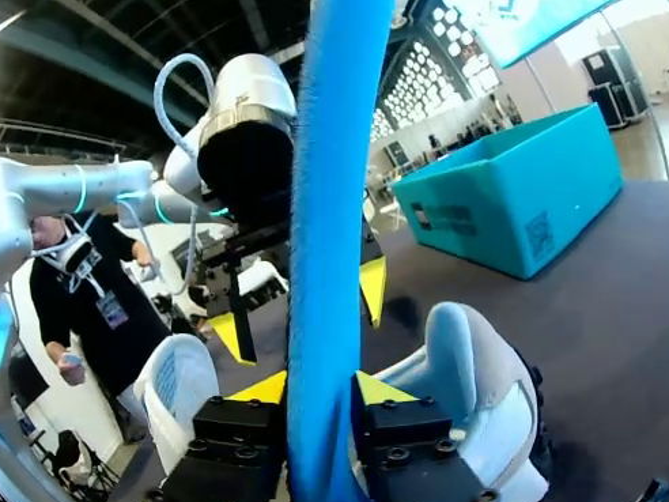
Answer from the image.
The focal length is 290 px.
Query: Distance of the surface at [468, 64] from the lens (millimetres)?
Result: 5220 mm
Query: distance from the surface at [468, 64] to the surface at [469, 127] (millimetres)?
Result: 1622 mm
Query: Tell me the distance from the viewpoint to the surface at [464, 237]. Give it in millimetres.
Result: 386 mm
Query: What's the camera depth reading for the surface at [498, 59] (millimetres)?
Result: 1137 mm
